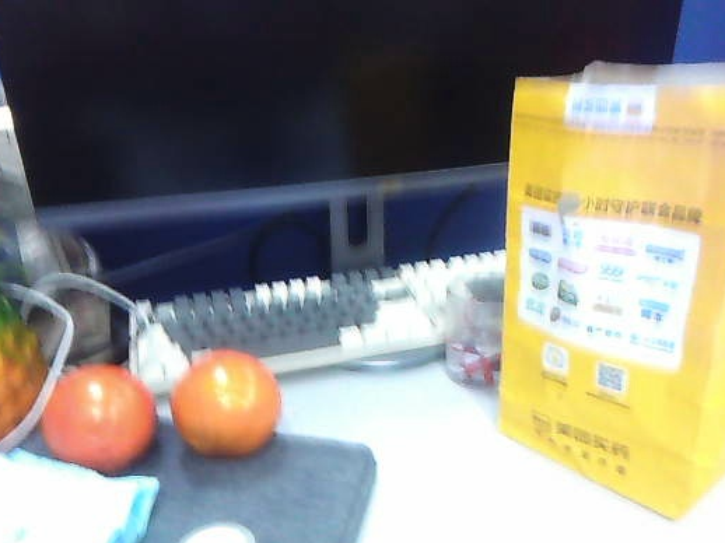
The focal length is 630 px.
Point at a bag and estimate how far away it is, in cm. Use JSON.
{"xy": [648, 195], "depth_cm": 36.3}
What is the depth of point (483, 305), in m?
0.570
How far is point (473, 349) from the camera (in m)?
0.587
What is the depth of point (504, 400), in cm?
51.1
